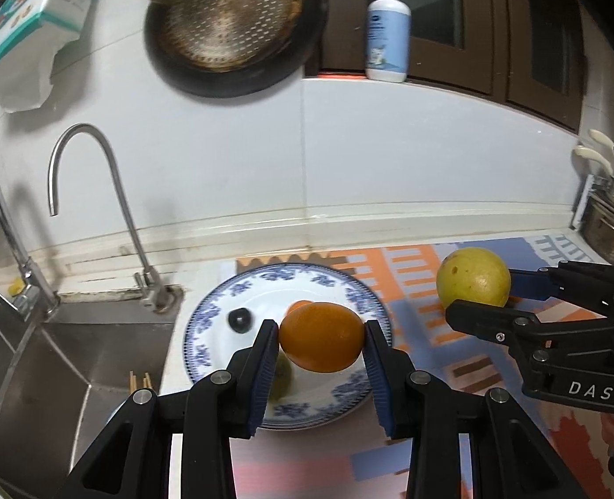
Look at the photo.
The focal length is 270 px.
<question>Which one is more in the foreground, pixel (237,175) or pixel (284,429)?</question>
<answer>pixel (284,429)</answer>
<question>How far is pixel (175,456) from me, looking through this camera in metres? Leave out the unit.</question>
<answer>0.157</answer>
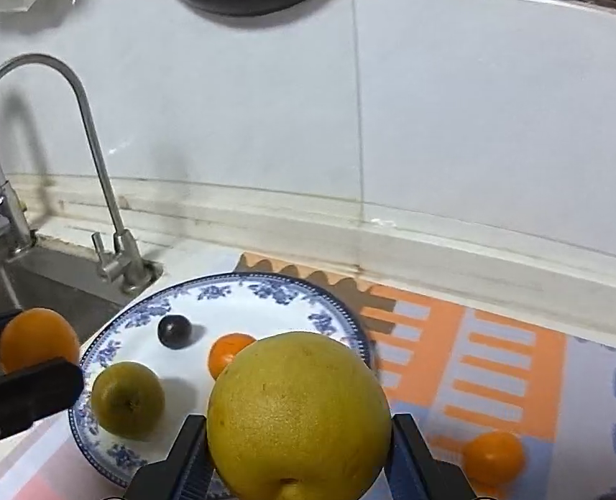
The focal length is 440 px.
<question>Which one is more in the foreground, pixel (200,287) or pixel (558,360)?</question>
<answer>pixel (558,360)</answer>
<question>How far is pixel (130,38) from me, looking through this camera in metres? Leave out the unit.</question>
<answer>0.402</answer>
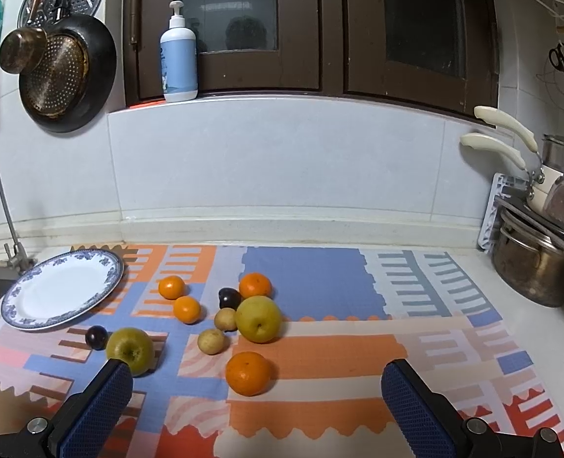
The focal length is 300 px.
<question>Which one is more in the foreground, pixel (161,98) or pixel (225,418)?</question>
<answer>pixel (225,418)</answer>
<question>How far is pixel (201,102) from me, looking through this camera in metres? Leave out the unit.</question>
<answer>0.444</answer>
